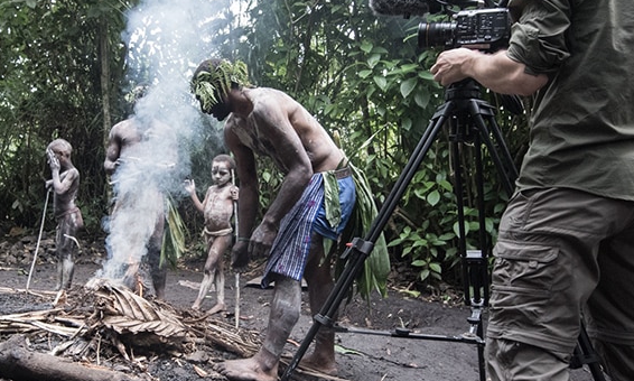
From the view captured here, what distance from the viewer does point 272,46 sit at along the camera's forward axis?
7612 mm

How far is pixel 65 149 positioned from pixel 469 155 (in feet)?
13.9

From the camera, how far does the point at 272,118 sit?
3.46 meters

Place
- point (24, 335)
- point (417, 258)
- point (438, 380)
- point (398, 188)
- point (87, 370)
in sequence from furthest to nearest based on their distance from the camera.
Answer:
point (417, 258) → point (438, 380) → point (24, 335) → point (87, 370) → point (398, 188)

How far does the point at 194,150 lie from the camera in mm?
7691

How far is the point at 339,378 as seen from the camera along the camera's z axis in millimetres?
3757

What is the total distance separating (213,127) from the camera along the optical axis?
25.3 ft

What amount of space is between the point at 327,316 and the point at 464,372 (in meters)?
2.42

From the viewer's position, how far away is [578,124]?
1.82 metres

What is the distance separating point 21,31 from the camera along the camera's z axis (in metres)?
8.04

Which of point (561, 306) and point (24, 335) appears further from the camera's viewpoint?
point (24, 335)

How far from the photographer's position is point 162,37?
25.9 feet

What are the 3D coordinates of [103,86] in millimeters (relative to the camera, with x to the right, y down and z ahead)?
(-3127, -1502, 8004)

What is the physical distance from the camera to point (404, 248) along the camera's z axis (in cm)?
656

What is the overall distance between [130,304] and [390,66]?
3.81 m

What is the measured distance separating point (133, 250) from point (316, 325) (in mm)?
3912

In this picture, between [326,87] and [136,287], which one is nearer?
[136,287]

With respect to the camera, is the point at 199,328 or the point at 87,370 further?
the point at 199,328

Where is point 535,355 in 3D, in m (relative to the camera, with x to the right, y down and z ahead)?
(0.61, 0.48, 1.78)

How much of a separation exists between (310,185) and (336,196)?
17 cm

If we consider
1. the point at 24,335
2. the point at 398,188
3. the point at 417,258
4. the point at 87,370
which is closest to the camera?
the point at 398,188

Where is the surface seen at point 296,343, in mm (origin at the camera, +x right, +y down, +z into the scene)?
(-188, 1183, 4422)

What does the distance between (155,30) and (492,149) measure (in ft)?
22.1
